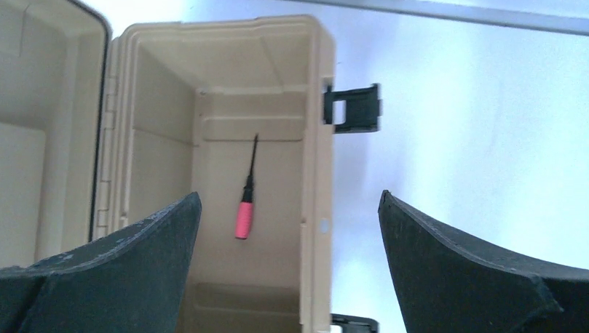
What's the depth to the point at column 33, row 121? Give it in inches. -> It's about 11.8 in away.
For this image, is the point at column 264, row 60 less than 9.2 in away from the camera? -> Nope.
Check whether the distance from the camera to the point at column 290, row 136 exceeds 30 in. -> Nope.
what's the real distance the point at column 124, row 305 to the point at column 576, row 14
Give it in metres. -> That's roughly 0.658 m.
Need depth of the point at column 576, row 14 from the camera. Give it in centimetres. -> Somewhere near 46.6 cm.
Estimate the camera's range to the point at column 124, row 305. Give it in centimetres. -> Maybe 8.2 cm.
